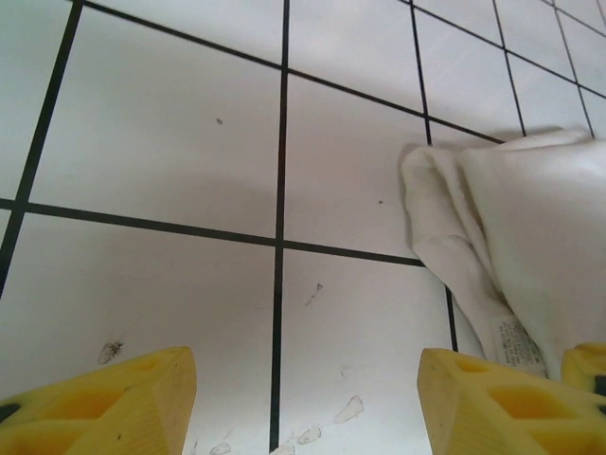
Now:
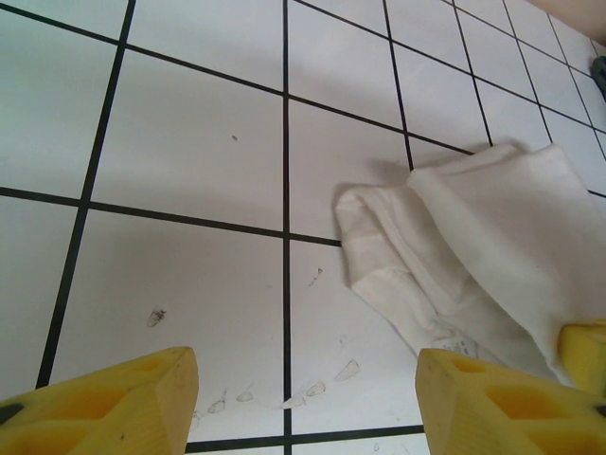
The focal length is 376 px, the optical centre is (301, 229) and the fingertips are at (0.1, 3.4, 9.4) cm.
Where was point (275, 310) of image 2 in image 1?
[261, 339]
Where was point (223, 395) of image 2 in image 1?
[194, 448]
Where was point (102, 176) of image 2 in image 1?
[46, 169]
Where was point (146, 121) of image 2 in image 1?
[107, 98]
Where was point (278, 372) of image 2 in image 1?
[264, 416]
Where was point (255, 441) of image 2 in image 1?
out of view
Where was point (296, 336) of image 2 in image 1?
[287, 370]
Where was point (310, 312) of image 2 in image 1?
[306, 339]
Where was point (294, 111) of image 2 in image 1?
[295, 89]
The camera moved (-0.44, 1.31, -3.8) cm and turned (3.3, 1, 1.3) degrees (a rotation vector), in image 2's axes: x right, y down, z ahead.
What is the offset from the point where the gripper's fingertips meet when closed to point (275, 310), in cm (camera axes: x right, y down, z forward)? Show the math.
In image 1: (261, 339)
Lens distortion: small
With the camera's turn undone = (261, 339) rotated by (-3.3, -1, -1.3) degrees = (256, 364)
Parallax in y = 364 - 310 = 54 px
Pixels from centre = 364 - 229 = 135 px
Depth = (focal length * move down - pixels from centre * move ahead) / parallax = (376 * 1.31 - 135 * (-3.8)) / 54 = (492.56 - (-513)) / 54 = 1005.56 / 54 = 18.6 cm
Right of the camera = (x - centre x) * depth / focal length = (275 - 301) * 18.6 / 376 = -1.3 cm
Down from the camera = (y - centre y) * depth / focal length = (310 - 229) * 18.6 / 376 = 4.0 cm
Offset = (right, down, depth) - fingertips = (-1.3, 4.0, 18.6) - (0.1, 3.4, 9.4) = (-1.4, 0.6, 9.2) cm
If I closed now, would that point be between the fingertips? no
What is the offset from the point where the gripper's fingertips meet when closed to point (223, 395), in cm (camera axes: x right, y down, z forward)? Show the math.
In image 1: (194, 448)
Lens distortion: small
With the camera's turn undone = (194, 448) rotated by (-3.3, -1, -1.3) degrees = (188, 482)
Parallax in y = 482 - 395 = 87 px
Pixels from centre = 482 - 229 = 253 px
Depth = (focal length * move down - pixels from centre * move ahead) / parallax = (376 * 1.31 - 253 * (-3.8)) / 87 = (492.56 - (-961.4)) / 87 = 1453.96 / 87 = 16.7 cm
Right of the camera = (x - centre x) * depth / focal length = (223 - 301) * 16.7 / 376 = -3.5 cm
Down from the camera = (y - centre y) * depth / focal length = (395 - 229) * 16.7 / 376 = 7.4 cm
Offset = (right, down, depth) - fingertips = (-3.5, 7.4, 16.7) - (0.1, 3.4, 9.4) = (-3.6, 4.0, 7.3) cm
If I closed now, would that point be between the fingertips? no
